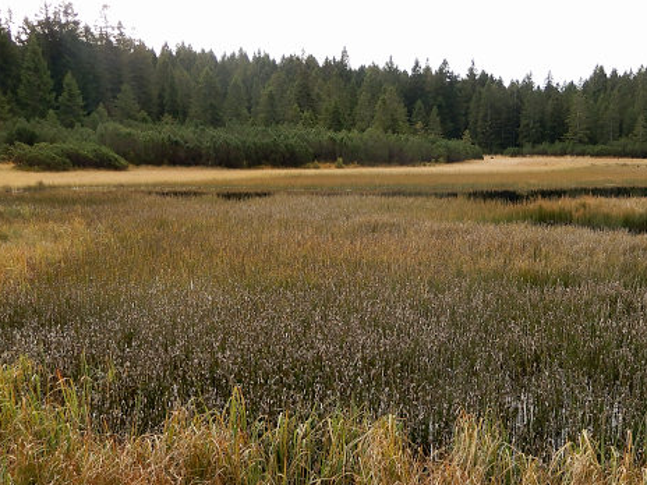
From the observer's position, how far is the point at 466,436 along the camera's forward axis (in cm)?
415

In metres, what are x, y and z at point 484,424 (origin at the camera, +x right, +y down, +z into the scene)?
(1.29, 1.45, 4.50)

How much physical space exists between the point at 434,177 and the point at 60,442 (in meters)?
43.4

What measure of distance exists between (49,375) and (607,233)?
15.0 m

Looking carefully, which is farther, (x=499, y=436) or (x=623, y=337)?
(x=623, y=337)

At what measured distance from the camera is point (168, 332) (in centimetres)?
752

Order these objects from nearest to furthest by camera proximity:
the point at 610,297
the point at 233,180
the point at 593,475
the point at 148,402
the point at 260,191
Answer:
1. the point at 593,475
2. the point at 148,402
3. the point at 610,297
4. the point at 260,191
5. the point at 233,180

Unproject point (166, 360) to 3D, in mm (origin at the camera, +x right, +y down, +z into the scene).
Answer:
(-1633, 1264, 6520)

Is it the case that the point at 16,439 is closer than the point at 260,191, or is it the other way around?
the point at 16,439

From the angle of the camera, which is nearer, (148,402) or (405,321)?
(148,402)

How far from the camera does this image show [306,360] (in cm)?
638

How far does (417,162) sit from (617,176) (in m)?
27.5

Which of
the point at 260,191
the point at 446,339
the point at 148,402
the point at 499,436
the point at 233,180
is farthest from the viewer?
the point at 233,180

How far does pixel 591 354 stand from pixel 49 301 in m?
7.82

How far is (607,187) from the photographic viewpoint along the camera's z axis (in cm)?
3861

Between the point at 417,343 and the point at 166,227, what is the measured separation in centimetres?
1305

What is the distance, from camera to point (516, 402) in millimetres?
5369

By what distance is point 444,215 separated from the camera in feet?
70.9

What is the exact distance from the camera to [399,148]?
2755 inches

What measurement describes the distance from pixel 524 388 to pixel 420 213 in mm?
16346

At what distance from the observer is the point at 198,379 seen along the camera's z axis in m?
6.07

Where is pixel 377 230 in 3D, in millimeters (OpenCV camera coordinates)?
(1659, -348, 17487)

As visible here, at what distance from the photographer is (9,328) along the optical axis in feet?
26.7
